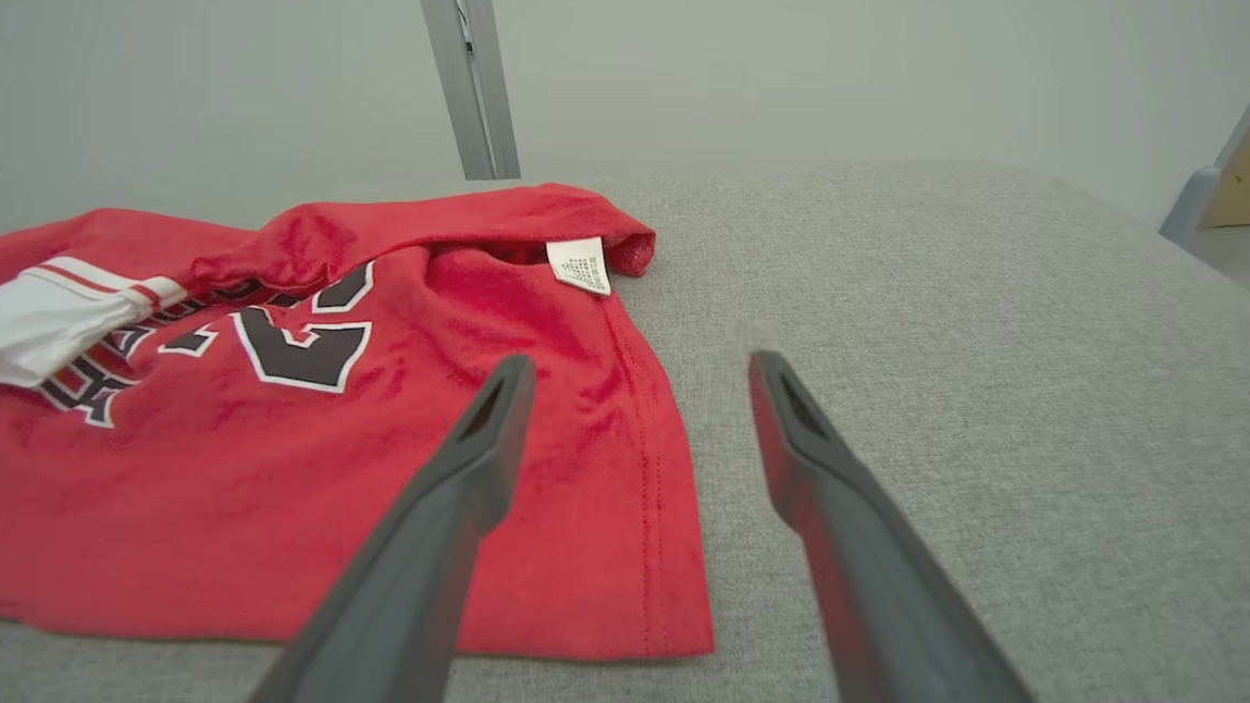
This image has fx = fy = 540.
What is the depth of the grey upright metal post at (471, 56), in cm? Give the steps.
Real span ≈ 7.6 cm
Edge pixels: (437, 62), (499, 52)
Apparent span = √((499 - 437)² + (62 - 52)²) = 63 px
Depth = focal length · real span / apparent span = 540 · 7.6 / 63 = 65.1 cm
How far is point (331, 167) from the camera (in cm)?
71.0
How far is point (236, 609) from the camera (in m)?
0.16
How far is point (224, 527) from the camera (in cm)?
17.5
